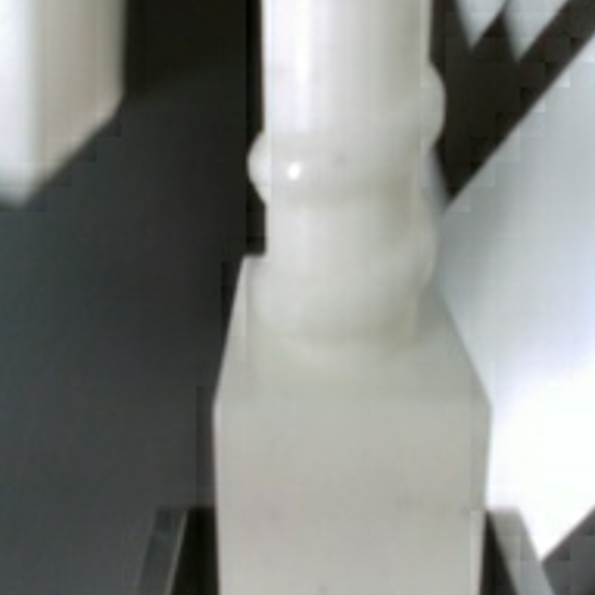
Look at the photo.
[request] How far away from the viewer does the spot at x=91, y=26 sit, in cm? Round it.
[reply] The distance from the camera to the spot at x=91, y=26 is 8cm.
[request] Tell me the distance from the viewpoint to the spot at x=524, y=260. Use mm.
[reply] The distance from the camera to the spot at x=524, y=260 is 96mm.
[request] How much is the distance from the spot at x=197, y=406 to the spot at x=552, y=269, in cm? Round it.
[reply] The actual distance between the spot at x=197, y=406 and the spot at x=552, y=269 is close to 7cm.
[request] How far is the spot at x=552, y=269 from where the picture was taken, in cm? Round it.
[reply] The depth of the spot at x=552, y=269 is 10cm.
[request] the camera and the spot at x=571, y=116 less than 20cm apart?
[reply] Yep
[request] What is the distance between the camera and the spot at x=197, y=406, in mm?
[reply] The spot at x=197, y=406 sits 103mm from the camera.
